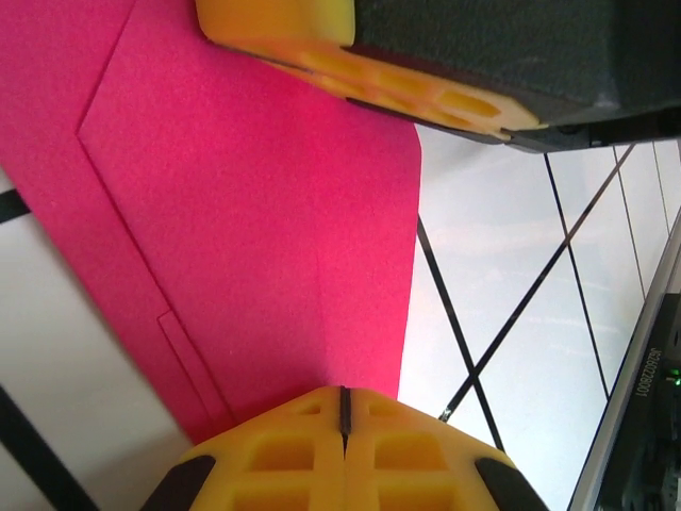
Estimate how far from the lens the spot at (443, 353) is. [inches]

5.1 inches.

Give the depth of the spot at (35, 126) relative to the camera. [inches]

2.4 inches.

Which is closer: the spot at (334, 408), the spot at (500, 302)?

The spot at (334, 408).

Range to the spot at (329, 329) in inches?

3.9 inches.

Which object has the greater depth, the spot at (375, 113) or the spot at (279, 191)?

The spot at (375, 113).

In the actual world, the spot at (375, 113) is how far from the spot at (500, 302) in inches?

3.4 inches.

